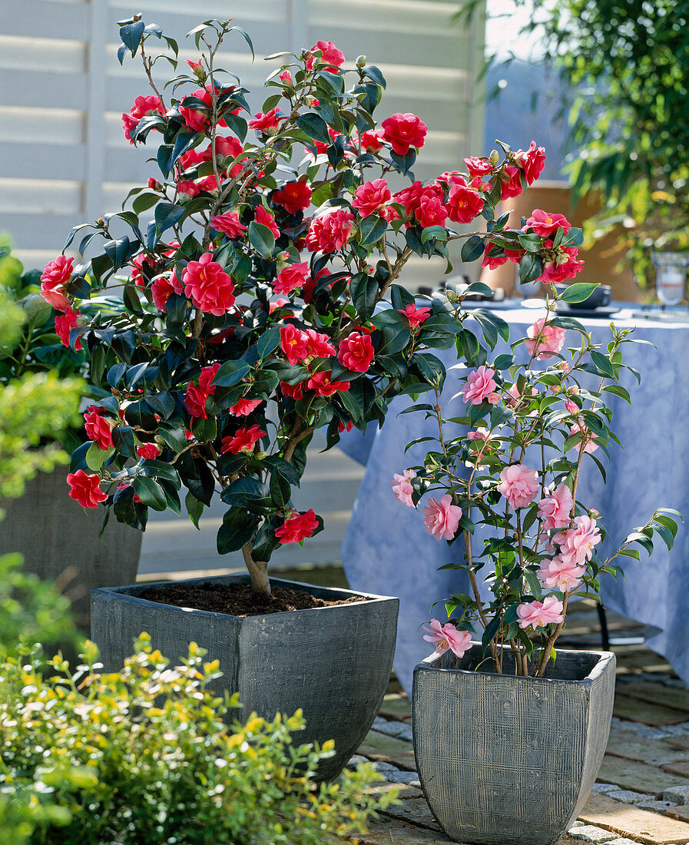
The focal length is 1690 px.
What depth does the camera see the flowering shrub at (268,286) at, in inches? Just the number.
98.3

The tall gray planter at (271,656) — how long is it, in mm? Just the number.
439

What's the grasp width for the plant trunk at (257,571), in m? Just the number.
0.028

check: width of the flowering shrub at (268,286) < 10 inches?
No

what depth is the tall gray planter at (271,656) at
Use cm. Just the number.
238.0

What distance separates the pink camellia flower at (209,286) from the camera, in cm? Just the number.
225.0

